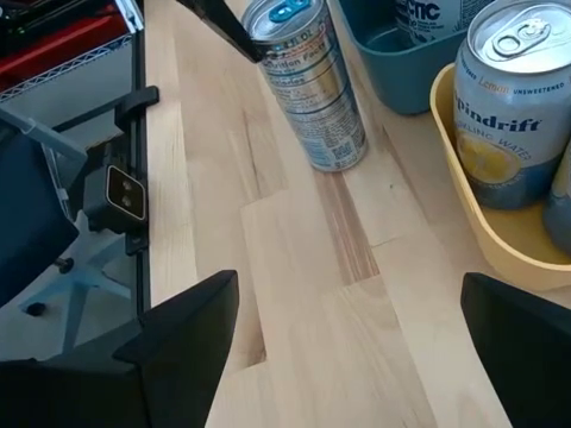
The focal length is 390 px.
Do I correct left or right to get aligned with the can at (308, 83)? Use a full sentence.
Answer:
To bring the tool in line with the can at (308, 83), nudge it left.
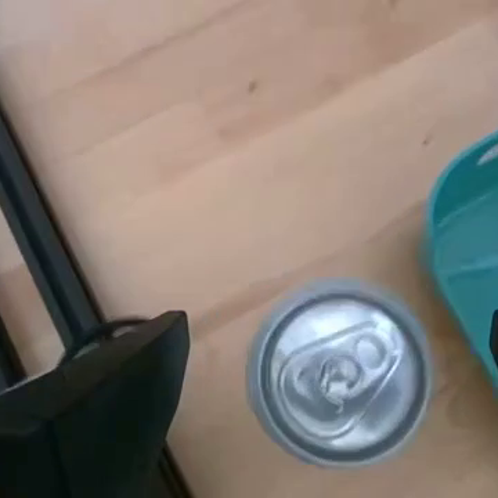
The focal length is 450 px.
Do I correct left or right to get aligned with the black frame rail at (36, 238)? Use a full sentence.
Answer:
To bring the tool in line with the black frame rail at (36, 238), nudge it left.
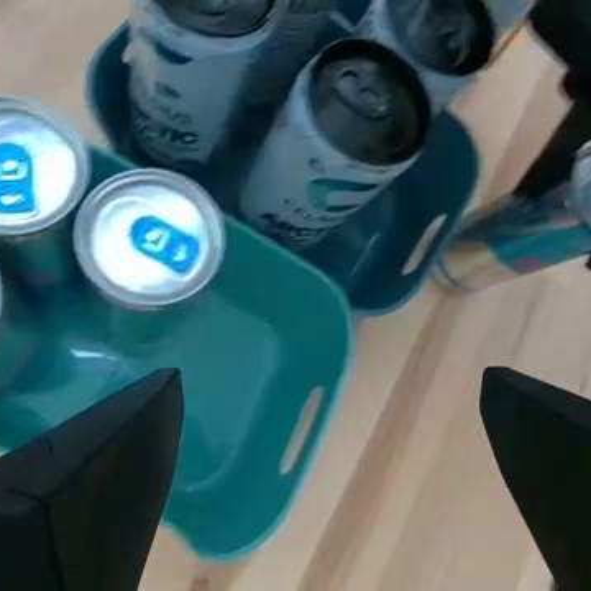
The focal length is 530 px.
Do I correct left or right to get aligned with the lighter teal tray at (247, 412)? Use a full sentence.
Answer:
To bring the tool in line with the lighter teal tray at (247, 412), nudge it left.
